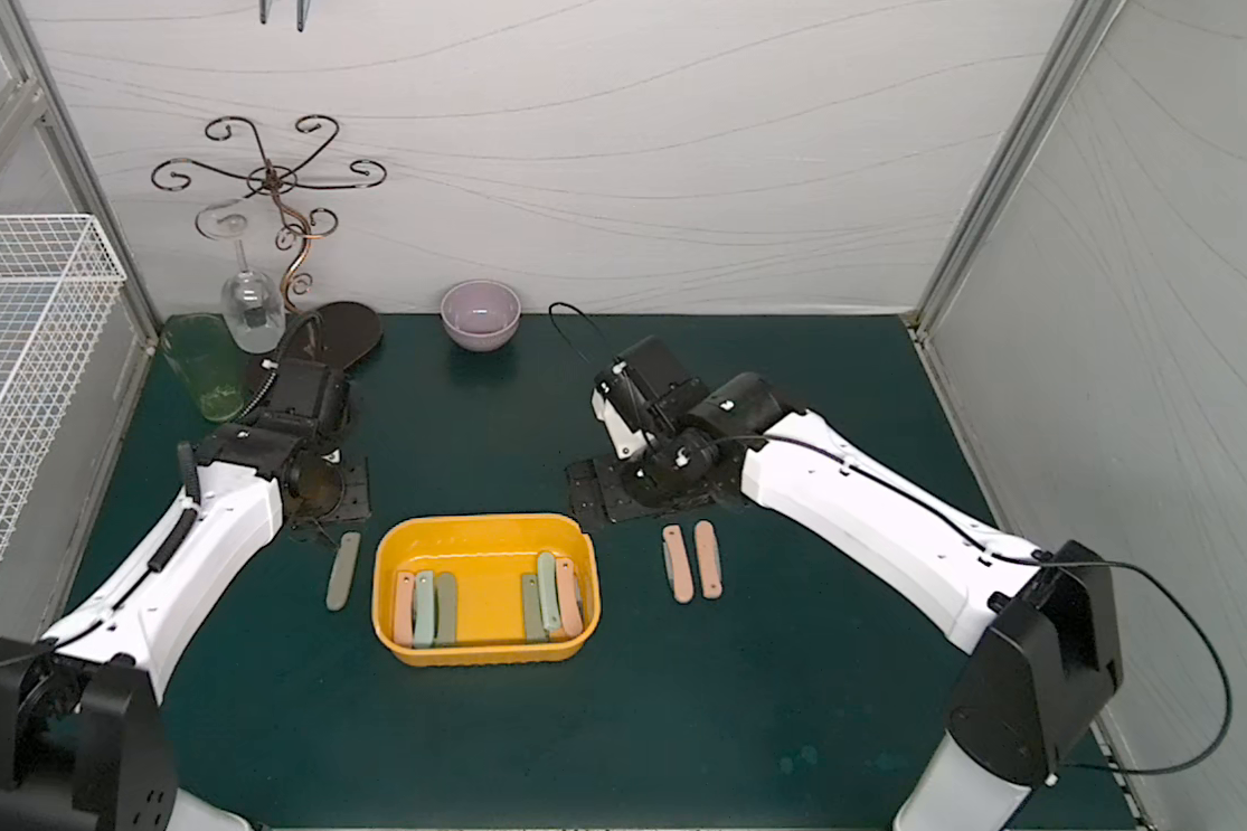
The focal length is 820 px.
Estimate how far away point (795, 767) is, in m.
0.834
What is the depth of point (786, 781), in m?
0.831
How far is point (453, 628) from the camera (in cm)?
92.0
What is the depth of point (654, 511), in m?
0.749
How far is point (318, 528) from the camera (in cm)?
76.1
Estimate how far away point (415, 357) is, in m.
1.244
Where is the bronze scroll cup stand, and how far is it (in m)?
(326, 337), 1.194 m
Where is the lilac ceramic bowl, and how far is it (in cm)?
(476, 317), 120.7 cm
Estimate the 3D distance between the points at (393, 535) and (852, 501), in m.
0.547
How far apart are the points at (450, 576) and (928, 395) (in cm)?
73.0
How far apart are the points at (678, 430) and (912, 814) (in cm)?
35.6
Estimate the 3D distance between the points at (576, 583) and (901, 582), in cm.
48.3
